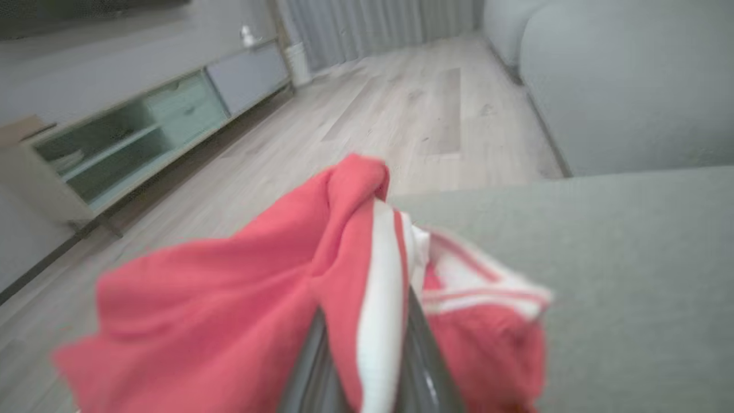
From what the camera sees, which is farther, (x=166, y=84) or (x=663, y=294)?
(x=166, y=84)

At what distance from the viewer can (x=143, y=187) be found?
1.699 metres

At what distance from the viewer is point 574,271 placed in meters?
0.164

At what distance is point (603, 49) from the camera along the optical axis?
541 millimetres

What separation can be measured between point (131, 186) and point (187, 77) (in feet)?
2.343

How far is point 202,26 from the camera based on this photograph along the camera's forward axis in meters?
2.031

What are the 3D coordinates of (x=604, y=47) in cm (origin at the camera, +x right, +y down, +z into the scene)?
(48.0, -35.2, 54.6)

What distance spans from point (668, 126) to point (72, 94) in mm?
2200

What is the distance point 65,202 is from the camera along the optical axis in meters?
1.149

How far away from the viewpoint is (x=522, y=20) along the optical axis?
1.169m

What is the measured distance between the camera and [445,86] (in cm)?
165.7

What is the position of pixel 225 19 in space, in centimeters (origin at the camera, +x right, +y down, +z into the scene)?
(-115.7, -163.2, 221.7)

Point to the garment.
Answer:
(217, 309)

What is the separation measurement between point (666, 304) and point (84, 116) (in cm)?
180.5

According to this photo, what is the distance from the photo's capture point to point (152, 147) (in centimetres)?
154.9

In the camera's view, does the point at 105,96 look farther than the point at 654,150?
Yes

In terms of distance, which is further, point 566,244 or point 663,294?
point 566,244

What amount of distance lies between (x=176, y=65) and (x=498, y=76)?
2063 millimetres
